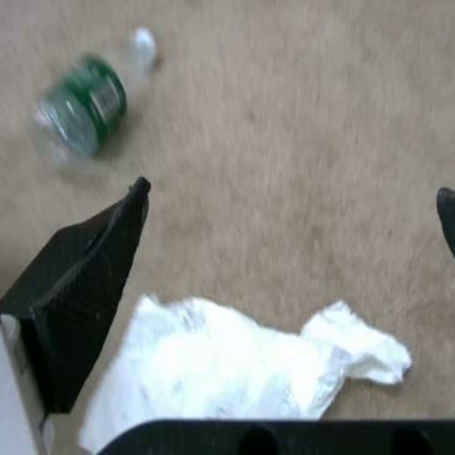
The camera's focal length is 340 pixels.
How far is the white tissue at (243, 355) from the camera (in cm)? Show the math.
True size ≈ 18.0 cm
Edge pixels: (103, 377), (386, 333)
Size in the image = √((386 − 103)² + (377 − 333)²) = 286 px
Depth = focal length × true size ÷ size in the image = 340 × 18.0 ÷ 286 = 21.4 cm
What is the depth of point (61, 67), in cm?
37.6
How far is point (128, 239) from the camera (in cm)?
9.9
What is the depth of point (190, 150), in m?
0.313
